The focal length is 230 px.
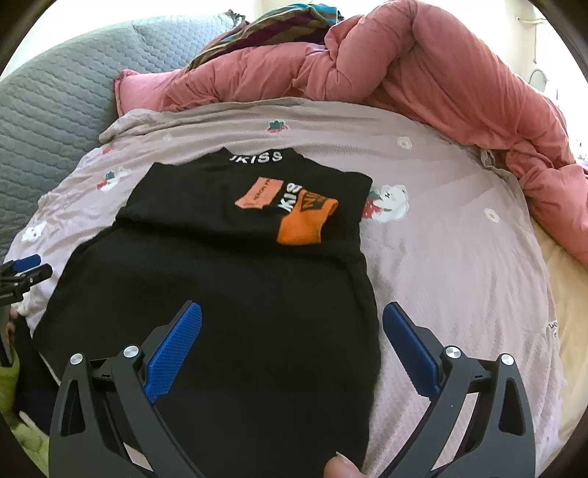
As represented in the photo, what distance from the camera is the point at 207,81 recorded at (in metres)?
0.48

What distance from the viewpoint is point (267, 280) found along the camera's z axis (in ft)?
0.70

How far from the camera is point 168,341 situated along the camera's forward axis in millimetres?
76

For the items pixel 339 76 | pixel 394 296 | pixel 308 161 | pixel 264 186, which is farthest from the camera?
pixel 339 76

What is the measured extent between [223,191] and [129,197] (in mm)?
180

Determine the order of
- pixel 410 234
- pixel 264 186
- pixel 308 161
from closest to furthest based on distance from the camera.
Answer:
pixel 410 234 < pixel 264 186 < pixel 308 161

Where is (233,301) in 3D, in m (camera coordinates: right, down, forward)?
(-0.051, 0.052, 0.189)

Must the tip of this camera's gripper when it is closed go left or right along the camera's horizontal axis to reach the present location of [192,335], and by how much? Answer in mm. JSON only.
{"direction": "left", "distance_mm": 52}

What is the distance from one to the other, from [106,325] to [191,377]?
124 millimetres

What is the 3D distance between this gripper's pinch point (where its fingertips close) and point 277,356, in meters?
0.06

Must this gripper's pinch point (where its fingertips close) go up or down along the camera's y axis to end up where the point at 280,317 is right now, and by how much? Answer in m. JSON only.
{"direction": "down", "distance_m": 0.026}

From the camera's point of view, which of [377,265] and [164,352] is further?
[377,265]

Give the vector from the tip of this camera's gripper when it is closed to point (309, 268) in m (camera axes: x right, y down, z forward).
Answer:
(0.016, -0.010, 0.097)

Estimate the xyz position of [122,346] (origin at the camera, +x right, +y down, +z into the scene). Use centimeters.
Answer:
(-16.8, 10.3, 15.7)

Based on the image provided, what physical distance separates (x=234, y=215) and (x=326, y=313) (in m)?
0.16

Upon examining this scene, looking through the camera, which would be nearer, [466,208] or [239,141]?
[466,208]

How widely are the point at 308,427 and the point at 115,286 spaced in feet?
0.80

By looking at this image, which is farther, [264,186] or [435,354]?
[264,186]

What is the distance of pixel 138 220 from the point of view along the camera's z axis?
0.26 m

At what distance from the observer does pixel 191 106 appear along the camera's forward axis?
0.54m

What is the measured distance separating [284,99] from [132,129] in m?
0.53

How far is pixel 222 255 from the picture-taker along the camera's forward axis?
0.23m

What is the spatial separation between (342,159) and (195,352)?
35.8 centimetres

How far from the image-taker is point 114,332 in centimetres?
16.5

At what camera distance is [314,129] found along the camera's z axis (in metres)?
0.45

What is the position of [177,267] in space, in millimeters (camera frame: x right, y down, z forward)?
(-121, 28, 215)

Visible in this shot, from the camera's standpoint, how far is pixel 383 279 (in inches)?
8.55
